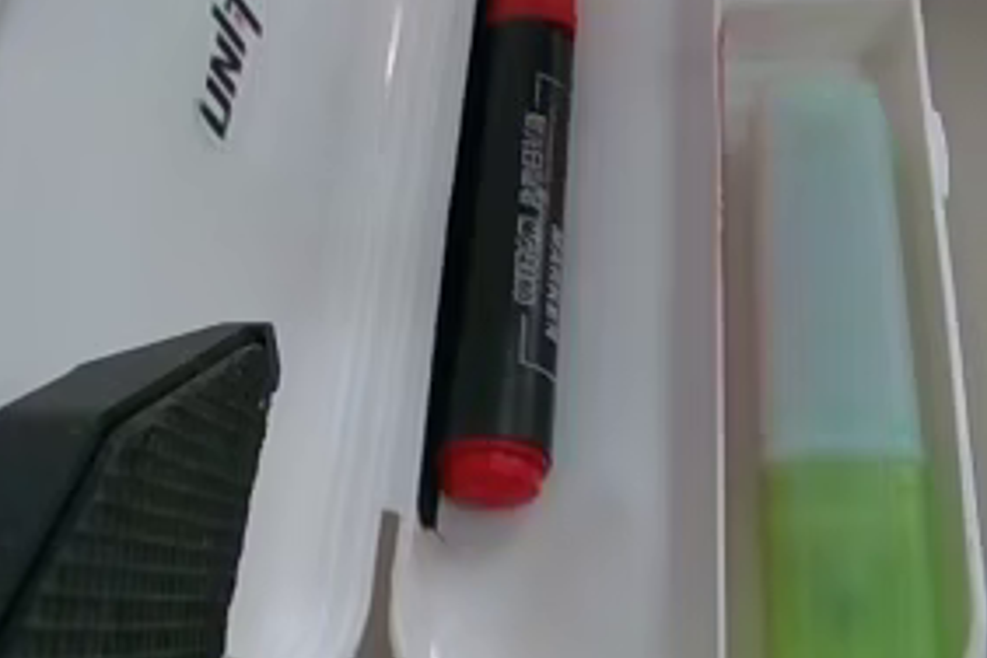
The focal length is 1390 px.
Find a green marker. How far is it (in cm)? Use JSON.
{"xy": [852, 607], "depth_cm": 20.9}
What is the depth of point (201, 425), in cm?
8.6
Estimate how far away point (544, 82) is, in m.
0.253
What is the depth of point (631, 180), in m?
0.264
